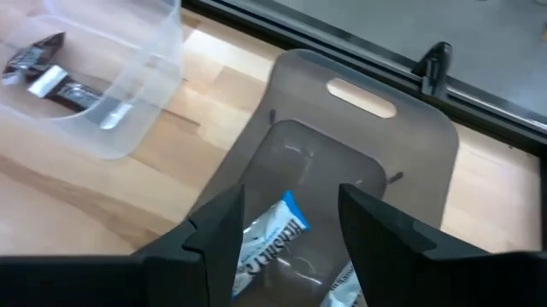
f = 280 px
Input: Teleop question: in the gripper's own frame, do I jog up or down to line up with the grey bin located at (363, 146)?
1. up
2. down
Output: 2.
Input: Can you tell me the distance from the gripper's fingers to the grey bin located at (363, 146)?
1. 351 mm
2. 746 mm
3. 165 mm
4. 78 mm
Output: 3.
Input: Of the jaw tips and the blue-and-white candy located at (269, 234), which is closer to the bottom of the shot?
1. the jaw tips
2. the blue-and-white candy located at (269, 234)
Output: 2.
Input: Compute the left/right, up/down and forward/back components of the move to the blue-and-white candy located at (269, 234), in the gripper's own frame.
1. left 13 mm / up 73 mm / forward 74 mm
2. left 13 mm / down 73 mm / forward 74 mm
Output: 2.
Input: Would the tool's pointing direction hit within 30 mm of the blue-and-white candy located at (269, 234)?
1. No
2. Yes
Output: 1.
